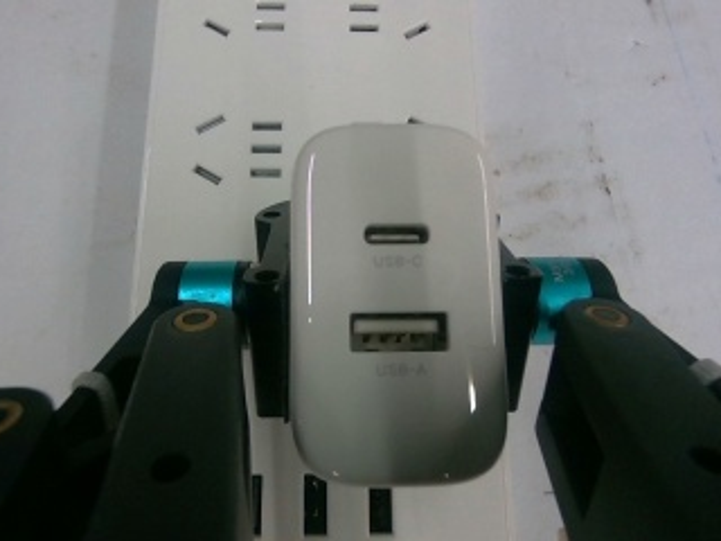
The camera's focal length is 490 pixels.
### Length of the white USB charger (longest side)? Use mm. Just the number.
54

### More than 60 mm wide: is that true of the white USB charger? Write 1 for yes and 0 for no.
0

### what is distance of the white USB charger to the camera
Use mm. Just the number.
72

